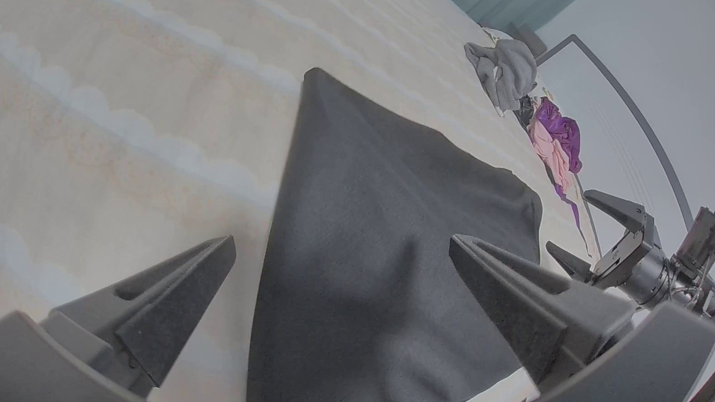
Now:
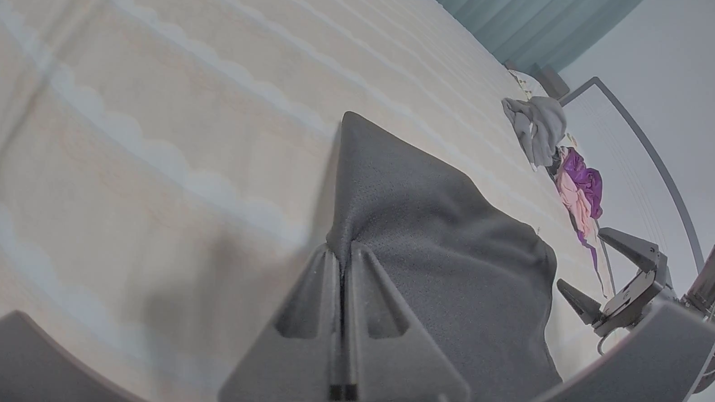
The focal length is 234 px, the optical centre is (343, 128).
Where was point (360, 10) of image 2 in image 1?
out of view
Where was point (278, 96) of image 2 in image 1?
[145, 5]
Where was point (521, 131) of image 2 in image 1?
[484, 74]
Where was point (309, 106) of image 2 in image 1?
[178, 11]
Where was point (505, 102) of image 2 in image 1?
[468, 47]
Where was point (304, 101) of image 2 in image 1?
[173, 8]
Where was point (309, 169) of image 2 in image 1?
[154, 63]
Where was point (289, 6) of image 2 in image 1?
out of view
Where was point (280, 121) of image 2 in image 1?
[139, 23]
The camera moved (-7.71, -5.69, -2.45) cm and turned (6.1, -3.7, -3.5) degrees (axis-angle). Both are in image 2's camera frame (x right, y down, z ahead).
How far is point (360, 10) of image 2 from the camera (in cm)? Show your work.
Match in image 1: out of view, so can't triangulate
Estimated depth: about 33.9 cm
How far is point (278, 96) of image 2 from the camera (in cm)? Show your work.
Match in image 1: (145, 5)
Lens distortion: too large to triangulate
Estimated depth: about 16.2 cm
